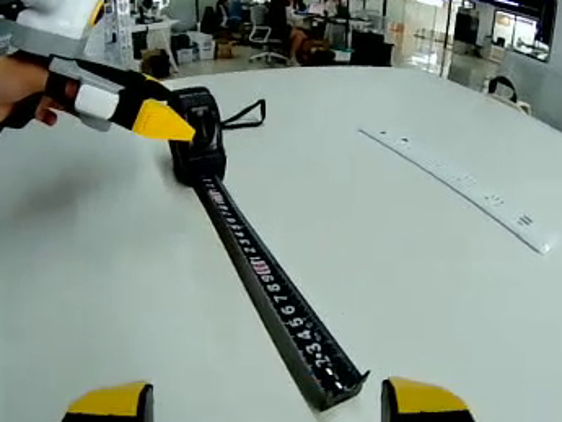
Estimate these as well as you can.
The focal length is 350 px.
**Question:** i need the depth for pixel (x=126, y=126)
(in feet)
**Answer:** 0.8 feet

**Question:** i need the depth for pixel (x=264, y=17)
(in feet)
**Answer:** 15.9 feet

**Question:** i need the depth for pixel (x=522, y=17)
(in feet)
**Answer:** 13.9 feet

